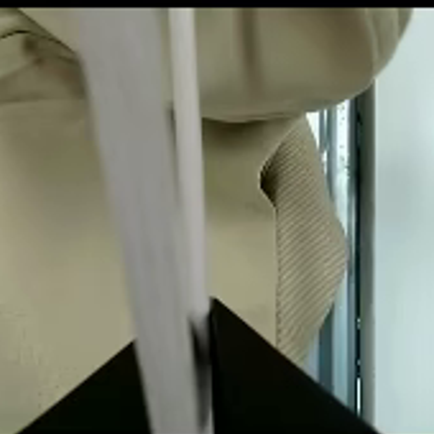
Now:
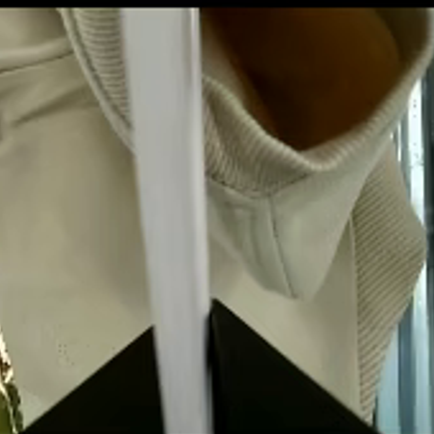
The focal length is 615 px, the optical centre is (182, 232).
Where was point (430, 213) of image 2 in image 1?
[353, 219]
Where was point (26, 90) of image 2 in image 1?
out of view
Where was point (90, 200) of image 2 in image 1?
[2, 205]
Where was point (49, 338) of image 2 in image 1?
out of view
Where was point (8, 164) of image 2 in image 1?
out of view
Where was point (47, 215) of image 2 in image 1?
out of view
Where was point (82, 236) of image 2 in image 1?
out of view
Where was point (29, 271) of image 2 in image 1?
out of view
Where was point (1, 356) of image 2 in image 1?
out of view
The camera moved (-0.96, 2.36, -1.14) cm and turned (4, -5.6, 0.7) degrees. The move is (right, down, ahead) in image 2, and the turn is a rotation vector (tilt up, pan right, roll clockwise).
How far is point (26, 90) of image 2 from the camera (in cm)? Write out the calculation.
Same point in image 1: out of view, so can't triangulate
Depth by eye ≈ 28.7 cm
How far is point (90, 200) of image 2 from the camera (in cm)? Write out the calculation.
Same point in image 1: (2, 205)
Lens distortion: small
Without the rotation = (2, 205) rotated by (-4, 5.6, -0.7) degrees = (66, 250)
Disparity in y = 250 − 200 = 50 px
Pixels from centre = 250 − 232 = 18 px
Depth = (focal length × move down − pixels from centre × move ahead) / disparity = (615 × 2.36 − 18 × (-1.14)) / 50 = (1451.4 − (-20.52)) / 50 = 1471.92 / 50 = 29.4 cm
